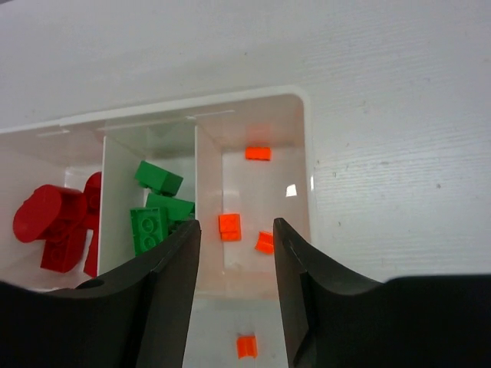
Q1. Sweeping a vertical line from the image's left edge toward its right, would it reach the orange brick seen at (261,153) before the green brick seen at (179,210)?
[1] yes
[2] no
A1. 2

Q2. Which has less clearance from the photo's top edge, the green brick seen at (179,210) or the orange brick seen at (261,153)?
[1] the green brick
[2] the orange brick
A2. 2

Q3. Leave the rightmost of the two items and take the other. Which one gets taken, the orange brick seen at (261,153) or the green brick seen at (179,210)?
[1] the green brick
[2] the orange brick
A3. 1

